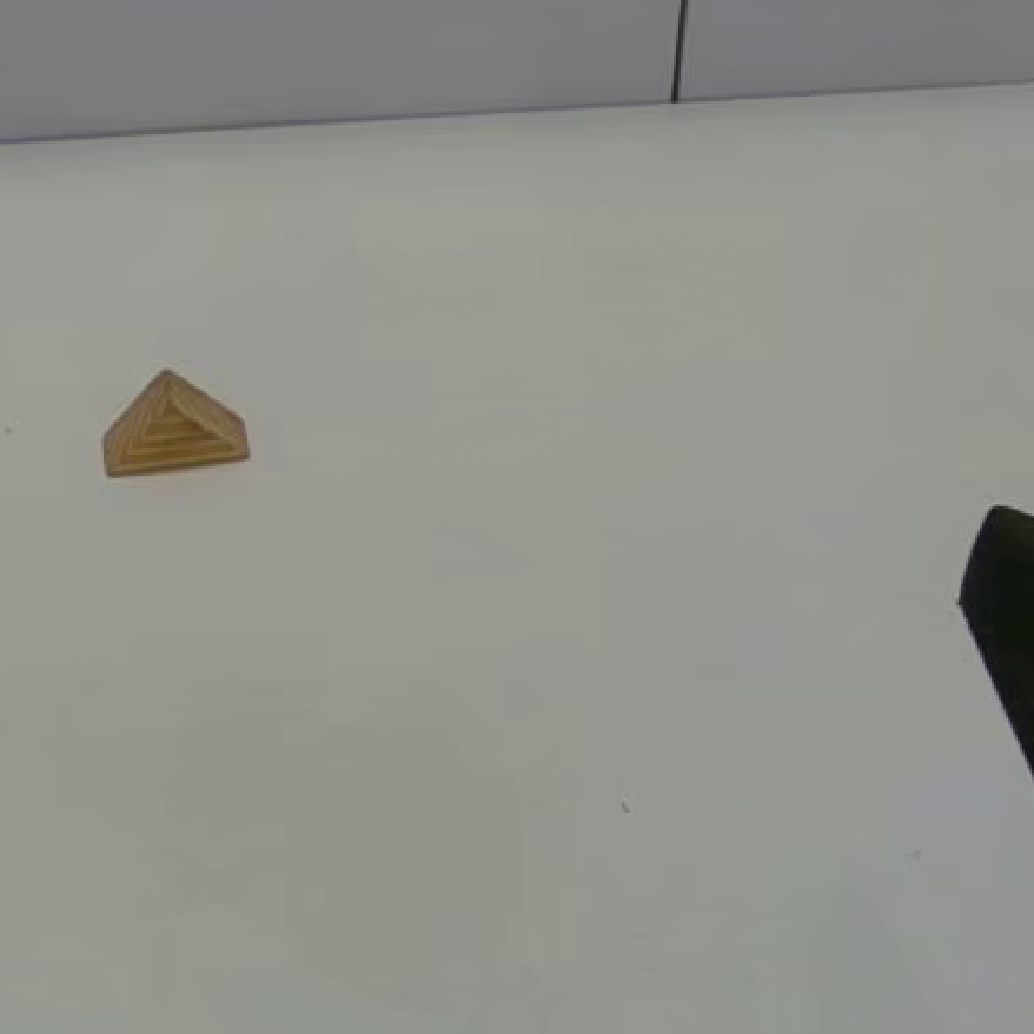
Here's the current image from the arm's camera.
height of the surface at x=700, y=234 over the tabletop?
0.0 cm.

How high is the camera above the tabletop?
28.9 cm.

